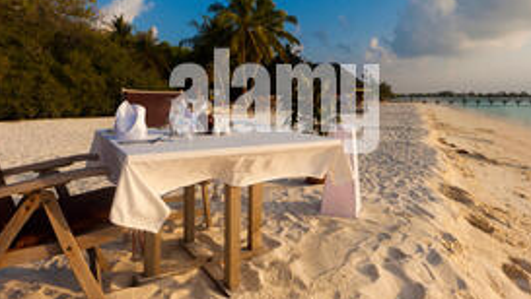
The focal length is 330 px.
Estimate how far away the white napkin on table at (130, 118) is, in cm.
205.5
